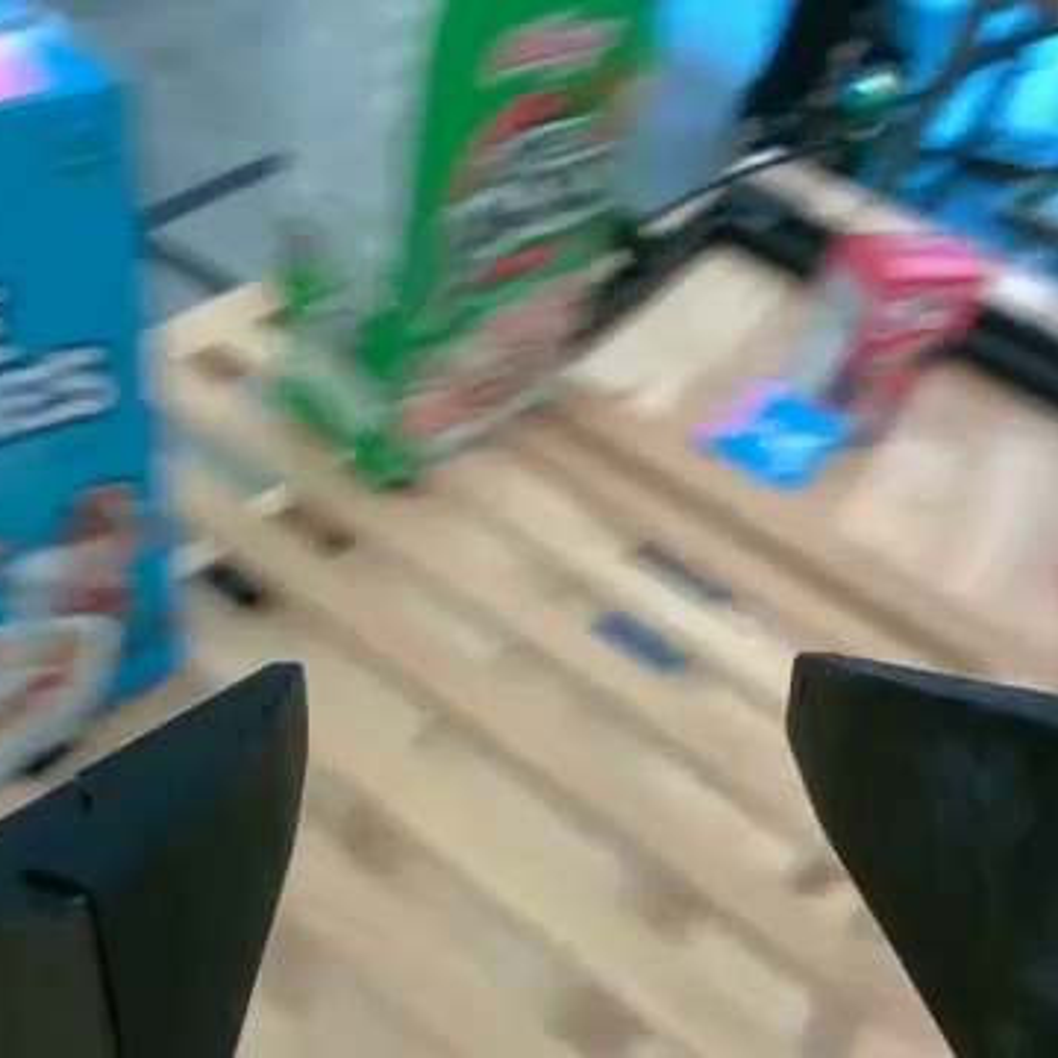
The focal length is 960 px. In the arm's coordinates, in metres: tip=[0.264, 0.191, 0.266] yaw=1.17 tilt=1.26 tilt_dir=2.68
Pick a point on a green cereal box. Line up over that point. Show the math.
Green cereal box: pixel (465, 101)
Where the gripper would land: (434, 1038)
Offset right in the image ≈ -0.015 m (as if seen from straight overhead; perspective puts the point's pixel right of the landing spot)
Offset up in the image ≈ 0.124 m
Image right, in the arm's axes = (cos(yaw), sin(yaw)) = (cos(1.17), sin(1.17)) = (0.390, 0.921)
Image up, in the arm's axes = (-sin(yaw), cos(yaw)) = (-0.921, 0.390)
Move = offset right × image right + offset up × image up = -0.015 × (0.390, 0.921) + 0.124 × (-0.921, 0.390) = (-0.120, 0.035) m
New position = tip + move = (0.264, 0.191) + (-0.120, 0.035) = (0.144, 0.226) m
Length of the move = √((-0.120)² + 0.035²) = 0.125 m
Lined up already (within 0.02 m)? 0.125 ≥ 0.02, so no
